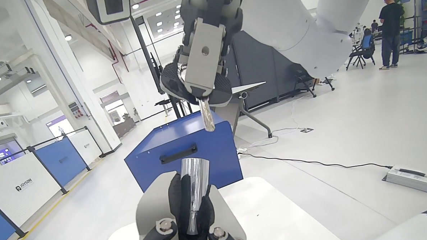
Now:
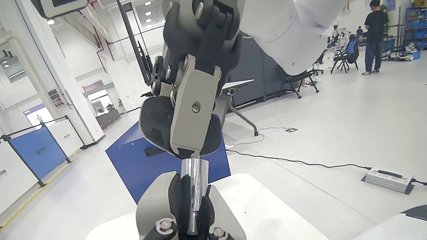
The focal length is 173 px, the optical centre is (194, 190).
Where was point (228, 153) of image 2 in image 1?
[241, 156]
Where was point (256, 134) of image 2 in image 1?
[269, 136]
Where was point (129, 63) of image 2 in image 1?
[142, 73]
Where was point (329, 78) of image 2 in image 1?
[345, 75]
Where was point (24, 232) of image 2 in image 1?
[49, 237]
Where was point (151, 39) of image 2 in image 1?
[163, 48]
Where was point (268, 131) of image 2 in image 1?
[283, 132]
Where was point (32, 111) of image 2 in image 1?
[54, 123]
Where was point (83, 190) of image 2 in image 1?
[102, 196]
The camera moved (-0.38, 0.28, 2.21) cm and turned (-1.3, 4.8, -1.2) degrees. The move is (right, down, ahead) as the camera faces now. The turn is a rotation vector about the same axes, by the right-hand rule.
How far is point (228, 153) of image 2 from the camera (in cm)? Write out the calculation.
Same point in image 1: (241, 156)
Lens distortion: small
Corrected for the turn = (241, 156) rotated by (1.3, -4.8, 1.2) degrees = (227, 153)
Parallax in x = 227 - 228 = -1 px, too small to triangulate
Depth ≈ 232.0 cm
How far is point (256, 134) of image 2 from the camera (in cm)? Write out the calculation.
Same point in image 1: (269, 136)
Lens distortion: small
Corrected for the turn = (269, 136) rotated by (1.3, -4.8, 1.2) degrees = (254, 135)
Parallax in x = 254 - 256 = -2 px, too small to triangulate
Depth ≈ 253.1 cm
